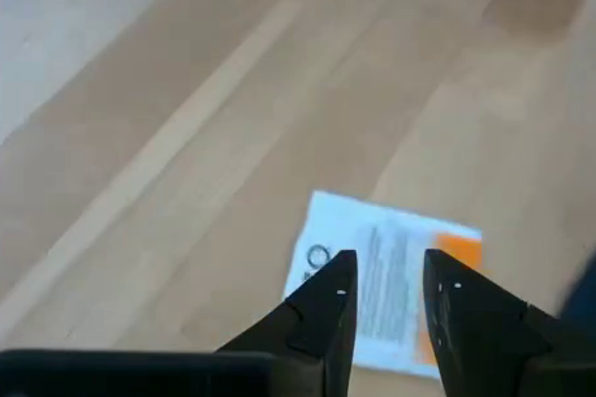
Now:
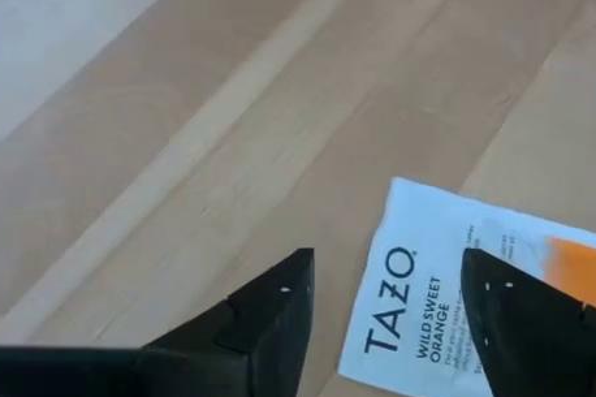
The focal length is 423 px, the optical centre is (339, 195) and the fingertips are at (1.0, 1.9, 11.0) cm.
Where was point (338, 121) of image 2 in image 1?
[266, 147]
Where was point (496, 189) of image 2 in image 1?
[393, 196]
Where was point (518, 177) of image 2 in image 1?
[411, 186]
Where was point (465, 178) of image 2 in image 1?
[371, 189]
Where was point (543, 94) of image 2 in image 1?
[431, 120]
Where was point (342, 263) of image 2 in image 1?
[271, 260]
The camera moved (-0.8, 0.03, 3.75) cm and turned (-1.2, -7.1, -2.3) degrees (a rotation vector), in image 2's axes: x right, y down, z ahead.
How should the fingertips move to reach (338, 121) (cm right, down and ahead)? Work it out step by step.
In image 1: (266, 147)
Lens distortion: small, but the parallax is too slight for a reliable depth
Depth ≈ 15.6 cm
Right of the camera = (x - centre x) · depth / focal length = (338 - 339) · 15.6 / 423 = 0.0 cm
Down from the camera = (y - centre y) · depth / focal length = (121 - 195) · 15.6 / 423 = -2.7 cm
Offset = (right, down, depth) - fingertips = (0.0, -2.7, 15.6) - (1.0, 1.9, 11.0) = (-1.0, -4.6, 4.6) cm
Would the fingertips close on that exact spot? no
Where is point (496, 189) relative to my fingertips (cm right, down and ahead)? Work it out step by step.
In image 1: (393, 196)
Lens distortion: small
Without the rotation = (393, 196) rotated by (1.2, 7.1, 2.3) degrees = (448, 190)
Disparity in x = 448 - 496 = -48 px
Pixels from centre = 448 - 339 = 109 px
Depth = (focal length · move right - pixels from centre · move ahead) / disparity = (423 · (-0.8) - 109 · 3.75) / (-48) = (-338.4 - 408.75) / (-48) = -747.15 / (-48) = 15.6 cm
Right of the camera = (x - centre x) · depth / focal length = (496 - 339) · 15.6 / 423 = 5.8 cm
Down from the camera = (y - centre y) · depth / focal length = (189 - 195) · 15.6 / 423 = -0.2 cm
Offset = (right, down, depth) - fingertips = (5.8, -0.2, 15.6) - (1.0, 1.9, 11.0) = (4.8, -2.1, 4.6) cm
Would the fingertips close on that exact spot? no
